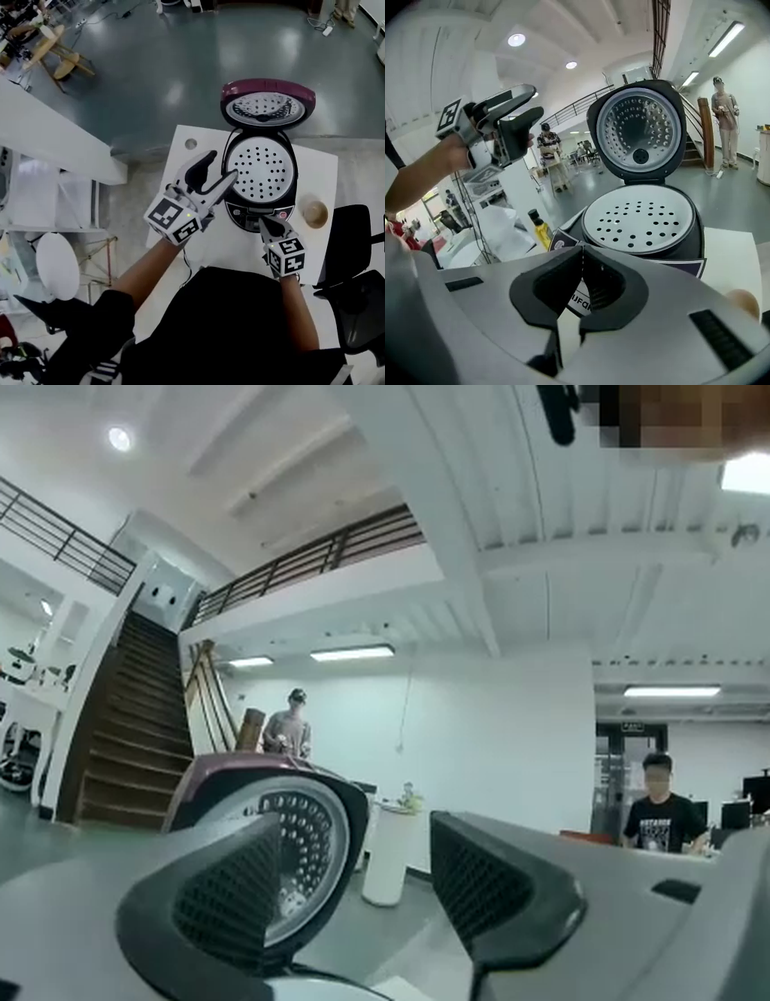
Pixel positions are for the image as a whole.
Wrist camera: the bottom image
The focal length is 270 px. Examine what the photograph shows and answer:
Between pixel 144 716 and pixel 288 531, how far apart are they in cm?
560.4

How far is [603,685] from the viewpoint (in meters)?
3.063

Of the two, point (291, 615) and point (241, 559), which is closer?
point (291, 615)

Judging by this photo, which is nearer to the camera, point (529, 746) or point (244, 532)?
point (529, 746)

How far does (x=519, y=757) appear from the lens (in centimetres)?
241.9

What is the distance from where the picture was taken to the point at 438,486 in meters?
1.212

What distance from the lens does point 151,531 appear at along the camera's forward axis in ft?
14.342

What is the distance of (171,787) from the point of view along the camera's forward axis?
2047 mm

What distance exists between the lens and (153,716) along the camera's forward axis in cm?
258.2

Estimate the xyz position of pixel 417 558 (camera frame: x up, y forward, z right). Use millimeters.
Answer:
(1080, 2040, 275)

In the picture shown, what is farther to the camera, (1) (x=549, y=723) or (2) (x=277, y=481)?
(2) (x=277, y=481)

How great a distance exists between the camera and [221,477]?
4431 mm

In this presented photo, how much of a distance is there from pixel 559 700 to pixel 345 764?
8.035 feet

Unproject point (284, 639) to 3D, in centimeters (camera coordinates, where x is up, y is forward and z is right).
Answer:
(80.9, 380.3, -149.1)

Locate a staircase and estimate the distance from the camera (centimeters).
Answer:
(133, 733), 213.3 centimeters

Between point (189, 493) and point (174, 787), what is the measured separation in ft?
21.534

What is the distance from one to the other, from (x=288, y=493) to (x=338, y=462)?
4.807 feet

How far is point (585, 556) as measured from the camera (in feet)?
4.706
